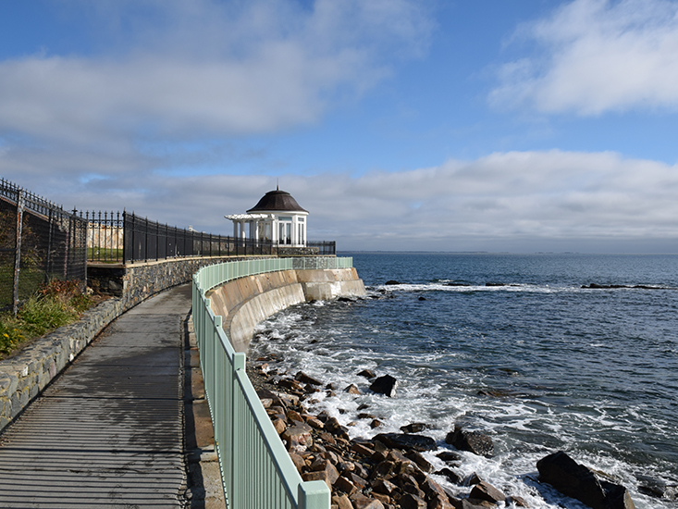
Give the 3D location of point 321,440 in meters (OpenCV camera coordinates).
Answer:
(-0.34, 3.65, 9.03)

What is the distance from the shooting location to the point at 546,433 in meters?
10.5

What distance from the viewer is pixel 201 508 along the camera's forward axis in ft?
13.4

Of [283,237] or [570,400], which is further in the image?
[283,237]

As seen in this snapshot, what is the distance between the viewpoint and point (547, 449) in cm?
964

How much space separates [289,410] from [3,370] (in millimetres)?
5648

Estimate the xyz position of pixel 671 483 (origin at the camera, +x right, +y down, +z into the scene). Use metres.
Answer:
(6.26, 4.32, 8.43)

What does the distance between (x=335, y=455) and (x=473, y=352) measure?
12379 mm

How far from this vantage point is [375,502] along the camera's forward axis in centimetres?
634

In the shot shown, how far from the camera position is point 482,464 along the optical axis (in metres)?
8.97

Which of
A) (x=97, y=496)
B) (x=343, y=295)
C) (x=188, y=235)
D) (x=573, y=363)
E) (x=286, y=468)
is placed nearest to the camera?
(x=286, y=468)

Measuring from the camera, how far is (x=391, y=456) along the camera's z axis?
28.3 ft

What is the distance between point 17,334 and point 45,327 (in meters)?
1.02

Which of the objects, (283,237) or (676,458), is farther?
(283,237)

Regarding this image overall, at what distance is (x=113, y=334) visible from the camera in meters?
10.9

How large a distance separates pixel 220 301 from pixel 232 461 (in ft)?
42.1

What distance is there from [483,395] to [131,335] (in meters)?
9.53

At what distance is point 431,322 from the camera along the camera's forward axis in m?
27.3

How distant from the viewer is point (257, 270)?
26.1 metres

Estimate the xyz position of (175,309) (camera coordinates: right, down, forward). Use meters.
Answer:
(-5.18, 1.75, 14.73)

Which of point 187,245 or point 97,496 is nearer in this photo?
point 97,496

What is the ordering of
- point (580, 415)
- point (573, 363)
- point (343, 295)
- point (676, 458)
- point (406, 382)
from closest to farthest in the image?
point (676, 458) → point (580, 415) → point (406, 382) → point (573, 363) → point (343, 295)

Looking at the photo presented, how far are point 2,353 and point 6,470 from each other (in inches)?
123
